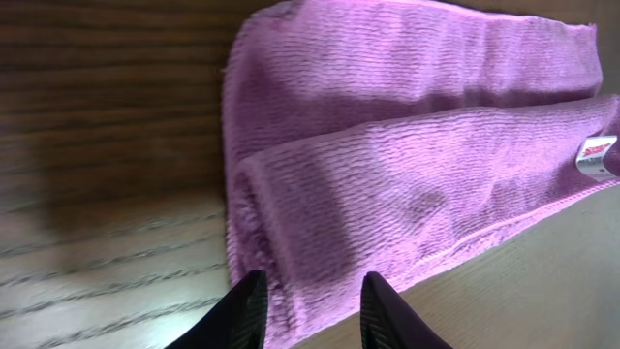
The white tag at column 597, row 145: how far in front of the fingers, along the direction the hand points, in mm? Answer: 132 millimeters
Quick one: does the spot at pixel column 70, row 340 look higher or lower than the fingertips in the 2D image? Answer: Lower
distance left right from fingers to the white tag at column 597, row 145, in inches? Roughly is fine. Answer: Right: 8 inches
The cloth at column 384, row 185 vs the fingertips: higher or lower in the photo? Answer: Higher
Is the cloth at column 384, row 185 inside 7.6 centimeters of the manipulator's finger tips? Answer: Yes
